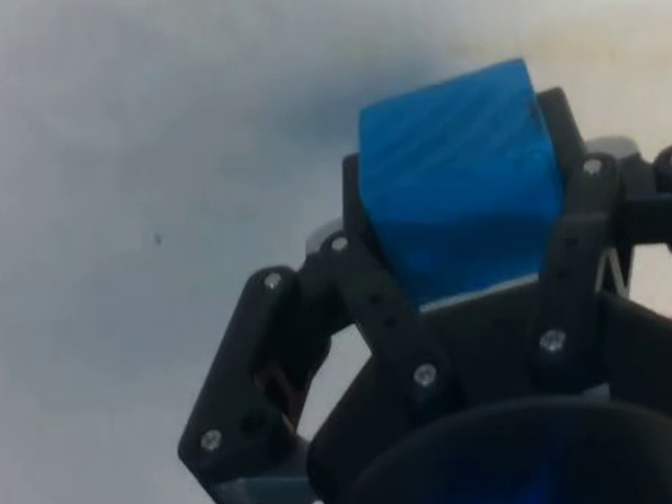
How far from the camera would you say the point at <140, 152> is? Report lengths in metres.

~0.337 m

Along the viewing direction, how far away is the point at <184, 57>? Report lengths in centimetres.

~31.2 cm

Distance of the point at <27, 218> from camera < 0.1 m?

nope

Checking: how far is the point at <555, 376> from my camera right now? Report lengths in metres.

~0.132 m

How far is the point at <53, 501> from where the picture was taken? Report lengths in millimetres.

~475 mm

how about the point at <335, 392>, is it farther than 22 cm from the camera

yep

